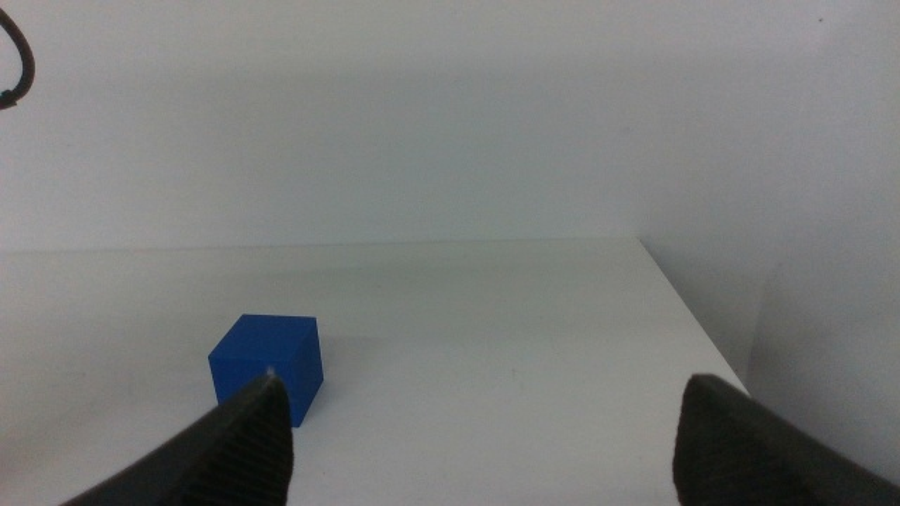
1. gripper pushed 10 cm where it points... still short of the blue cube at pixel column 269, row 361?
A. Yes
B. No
A
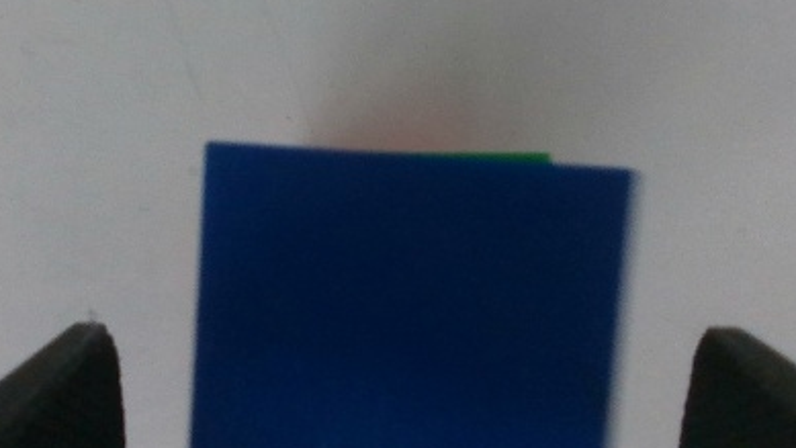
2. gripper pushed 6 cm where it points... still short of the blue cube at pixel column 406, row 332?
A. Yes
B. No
B
